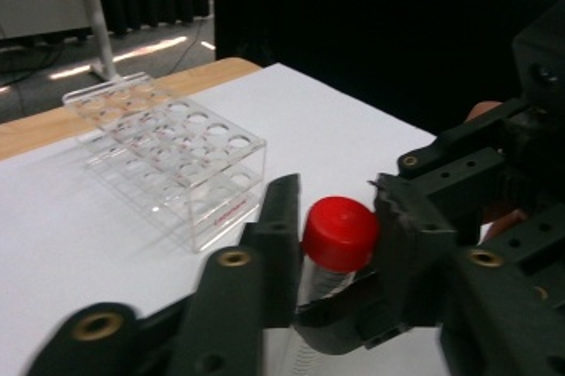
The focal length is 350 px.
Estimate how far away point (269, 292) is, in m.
0.079
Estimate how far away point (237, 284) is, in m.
0.062
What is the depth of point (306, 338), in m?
0.109
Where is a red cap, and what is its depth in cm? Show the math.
Position in the image: (340, 232)
Edge pixels: (307, 223), (373, 245)
Size in pixels = √((373 - 307)² + (245 - 223)²) = 70 px
Physical size ≈ 1.9 cm
Distance from the camera = focal length · physical size / size in pixels = 350 · 1.9 / 70 = 9.5 cm
